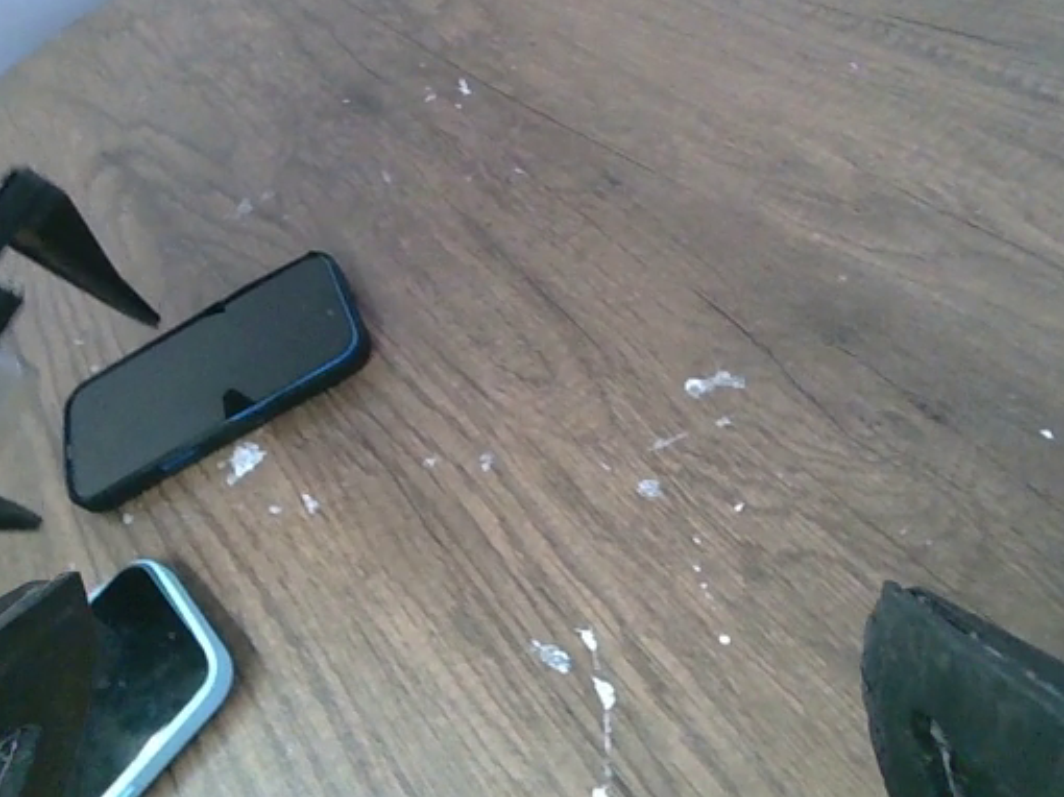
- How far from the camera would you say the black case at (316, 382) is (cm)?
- 35.5 centimeters
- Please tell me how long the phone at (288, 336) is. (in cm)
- 15.3 centimeters
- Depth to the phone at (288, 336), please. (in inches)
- 14.6 inches
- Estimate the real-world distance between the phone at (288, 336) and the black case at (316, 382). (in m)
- 0.030 meters
